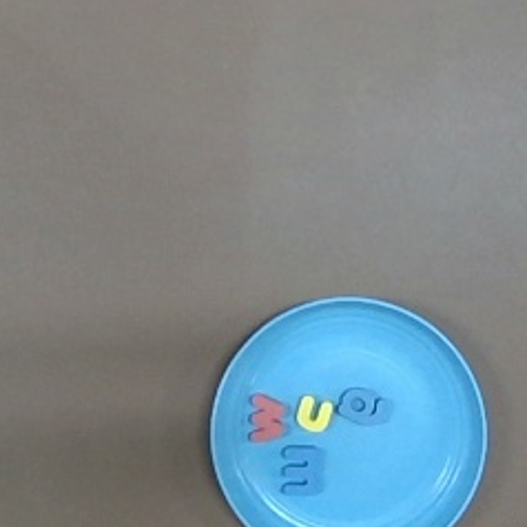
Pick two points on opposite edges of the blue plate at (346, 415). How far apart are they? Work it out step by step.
True span ~ 19.8 cm
Opposite edges: (211, 434), (486, 434)
Apparent span = 486 - 211 = 275 px
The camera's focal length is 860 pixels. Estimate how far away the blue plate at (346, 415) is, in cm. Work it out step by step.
Depth = focal length * true span / apparent span = 860 * 19.8 / 275 = 61.9 cm
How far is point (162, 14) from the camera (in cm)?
64.3
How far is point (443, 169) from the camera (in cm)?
63.7
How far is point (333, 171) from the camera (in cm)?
63.9
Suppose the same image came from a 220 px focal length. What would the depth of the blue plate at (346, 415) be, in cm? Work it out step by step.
Depth = focal length * true span / apparent span = 220 * 19.8 / 275 = 15.8 cm
